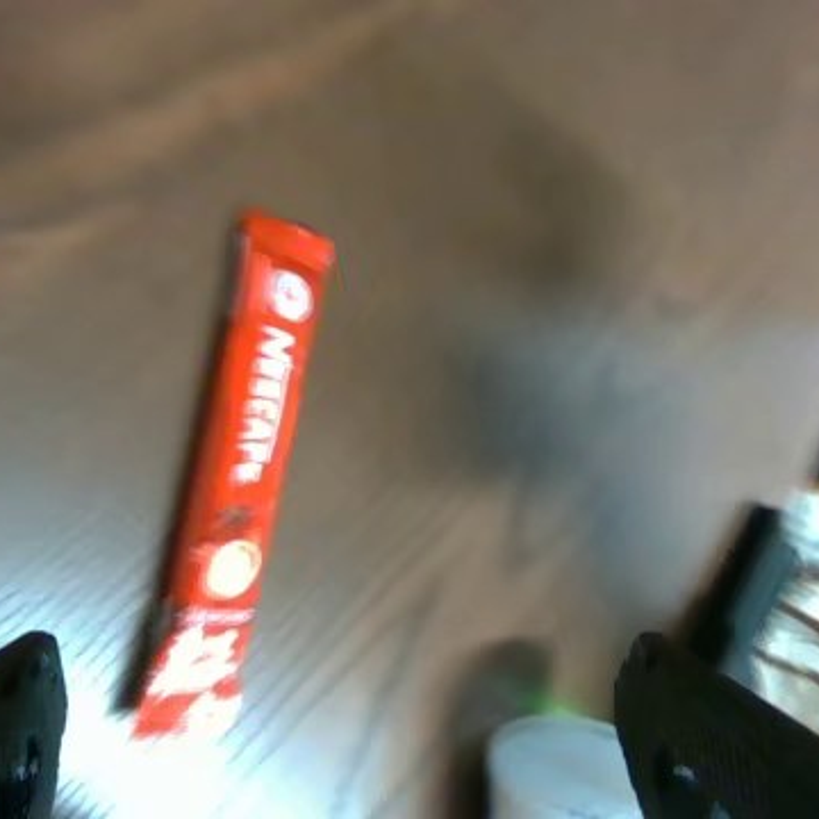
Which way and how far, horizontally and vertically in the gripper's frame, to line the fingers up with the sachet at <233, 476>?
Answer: To center the sachet at <233, 476> on the tool axis, the gripper moves 0.030 metres left and 0.040 metres down.
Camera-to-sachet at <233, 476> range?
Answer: From the viewpoint of this photo, the sachet at <233, 476> is 0.216 metres away.
